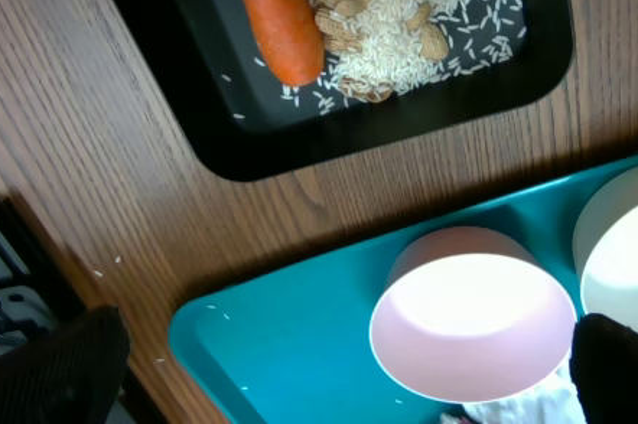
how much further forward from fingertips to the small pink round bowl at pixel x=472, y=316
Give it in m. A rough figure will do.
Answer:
About 0.17 m.
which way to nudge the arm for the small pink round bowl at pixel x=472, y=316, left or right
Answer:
Right.
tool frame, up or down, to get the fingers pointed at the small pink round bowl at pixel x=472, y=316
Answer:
Down.
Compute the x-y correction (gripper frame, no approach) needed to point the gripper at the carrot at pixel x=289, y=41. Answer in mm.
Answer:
29 mm to the left, then 27 mm up.
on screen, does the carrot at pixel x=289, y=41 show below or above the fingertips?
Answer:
Above.
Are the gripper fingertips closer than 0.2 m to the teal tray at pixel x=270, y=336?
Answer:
No.
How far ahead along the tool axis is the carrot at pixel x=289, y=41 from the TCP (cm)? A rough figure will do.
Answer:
About 15 cm.
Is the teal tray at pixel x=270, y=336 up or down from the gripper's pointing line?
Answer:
Down.
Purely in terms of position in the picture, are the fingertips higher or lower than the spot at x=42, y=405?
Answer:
Higher.
